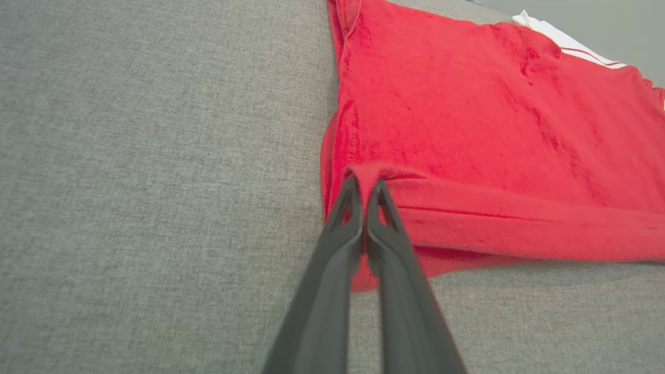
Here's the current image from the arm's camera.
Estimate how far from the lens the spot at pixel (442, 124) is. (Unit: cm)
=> ~20.9 centimetres.
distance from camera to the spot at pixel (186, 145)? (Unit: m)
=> ~0.162 metres.
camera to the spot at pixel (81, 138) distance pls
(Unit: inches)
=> ~6.0 inches.
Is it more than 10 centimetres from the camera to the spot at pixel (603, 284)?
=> Yes.
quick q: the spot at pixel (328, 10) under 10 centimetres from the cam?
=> No.
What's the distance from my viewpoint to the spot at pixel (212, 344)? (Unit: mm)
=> ~132 millimetres.
